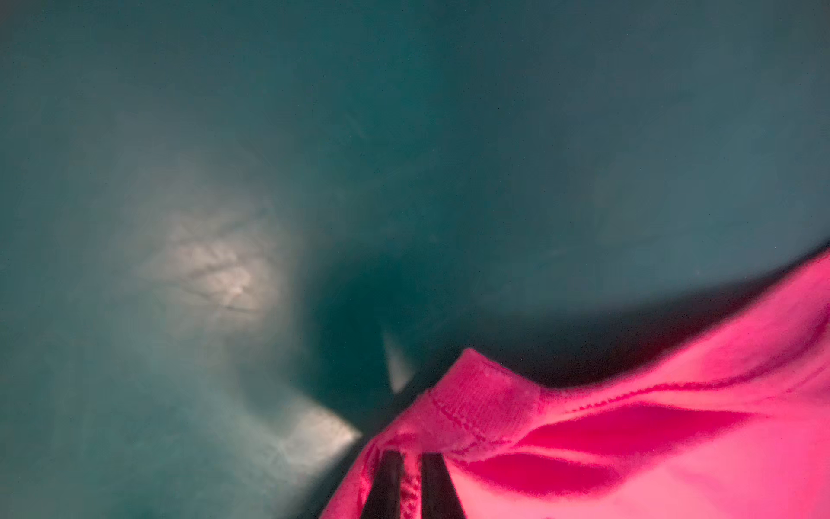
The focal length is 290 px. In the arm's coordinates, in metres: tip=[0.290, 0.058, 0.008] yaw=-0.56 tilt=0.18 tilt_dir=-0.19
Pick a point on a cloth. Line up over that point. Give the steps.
Cloth: at (698, 437)
Where the gripper would land: (404, 437)
Gap right in the picture ≈ 0.102 m
Gap up in the picture ≈ -0.003 m
Picture right, in the arm's axes = (cos(yaw), sin(yaw)) = (cos(-0.56), sin(-0.56)) = (0.847, -0.531)
Picture up, in the arm's axes = (-sin(yaw), cos(yaw)) = (0.531, 0.847)
Move = gap right × picture right + gap up × picture up = 0.102 × (0.847, -0.531) + (-0.003) × (0.531, 0.847) = (0.085, -0.057) m
Target = tip + move = (0.290, 0.058) + (0.085, -0.057) = (0.375, 0.001) m
Length of the move = √(0.085² + (-0.057)²) = 0.102 m
Already lined up (within 0.02 m)? 0.102 ≥ 0.02, so no
